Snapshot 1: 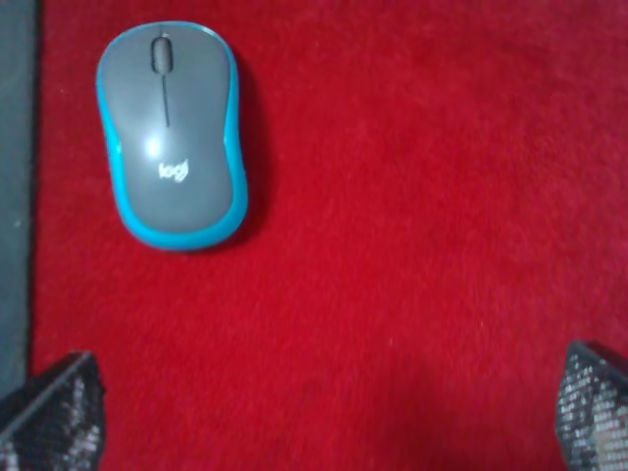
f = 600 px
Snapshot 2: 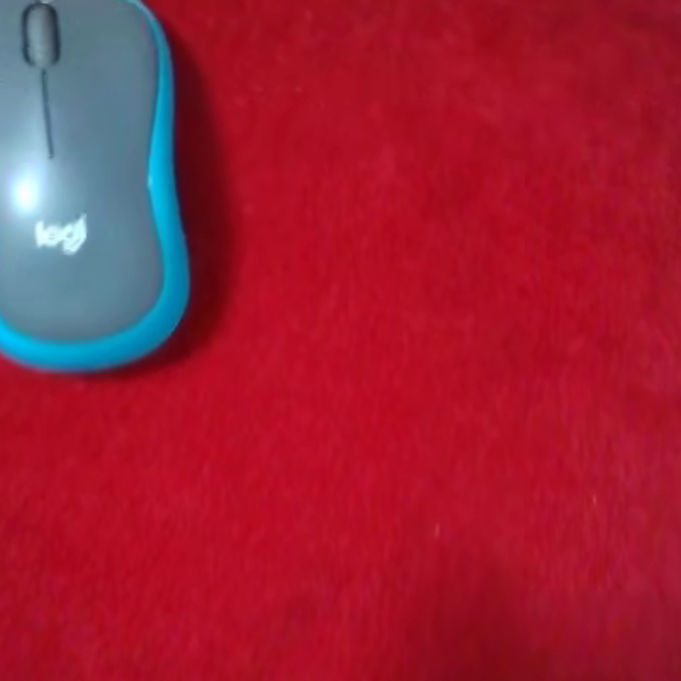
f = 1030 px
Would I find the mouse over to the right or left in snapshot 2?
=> left
